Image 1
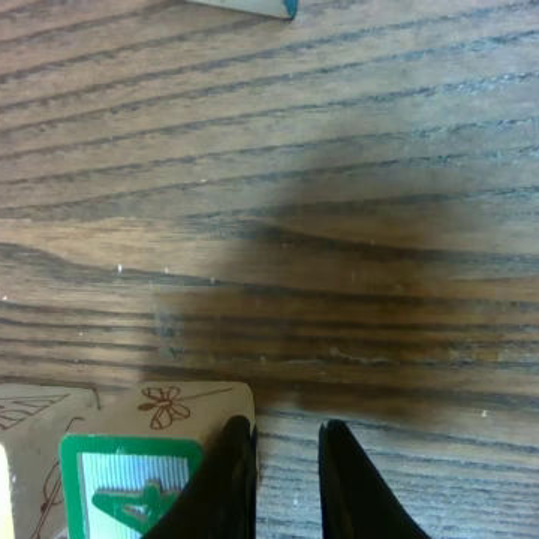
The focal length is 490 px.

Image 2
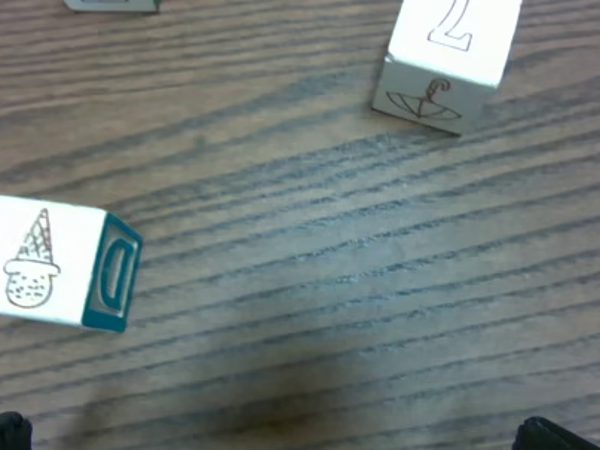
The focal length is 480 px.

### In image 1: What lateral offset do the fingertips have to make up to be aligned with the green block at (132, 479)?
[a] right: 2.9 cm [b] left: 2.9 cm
[b] left: 2.9 cm

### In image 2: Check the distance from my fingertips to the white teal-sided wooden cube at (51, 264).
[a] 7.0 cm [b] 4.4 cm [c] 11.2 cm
[a] 7.0 cm

